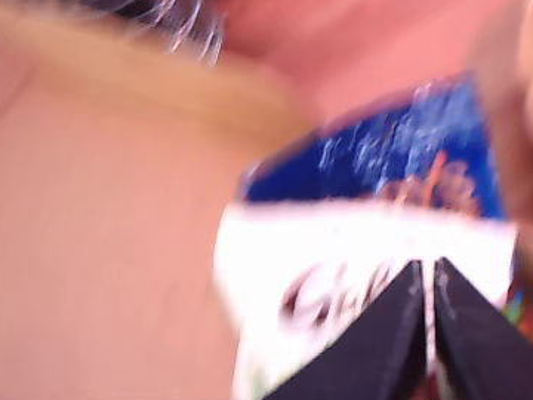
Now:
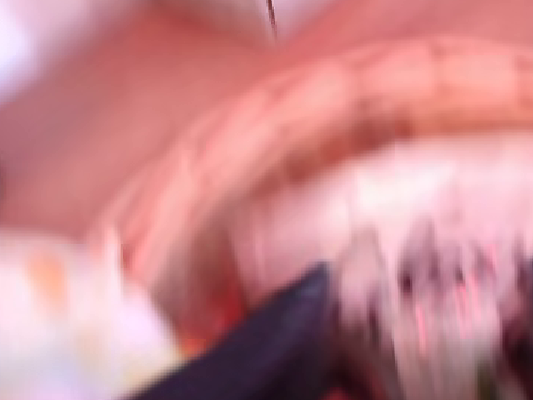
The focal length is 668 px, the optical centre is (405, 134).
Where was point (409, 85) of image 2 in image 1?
out of view
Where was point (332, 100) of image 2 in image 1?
out of view
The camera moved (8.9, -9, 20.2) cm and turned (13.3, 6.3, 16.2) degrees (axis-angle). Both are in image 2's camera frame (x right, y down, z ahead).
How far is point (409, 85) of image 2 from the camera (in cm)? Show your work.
In image 1: out of view, so can't triangulate
Depth by eye ≈ 19.4 cm
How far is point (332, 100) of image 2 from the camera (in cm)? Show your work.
In image 1: out of view, so can't triangulate
Depth by eye ≈ 19.1 cm
